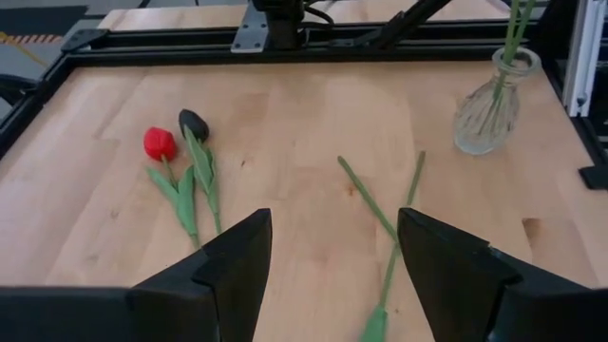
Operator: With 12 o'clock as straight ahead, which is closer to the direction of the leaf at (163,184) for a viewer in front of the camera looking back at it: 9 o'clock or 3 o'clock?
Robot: 3 o'clock
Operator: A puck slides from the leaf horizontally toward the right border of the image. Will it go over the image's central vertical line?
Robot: yes
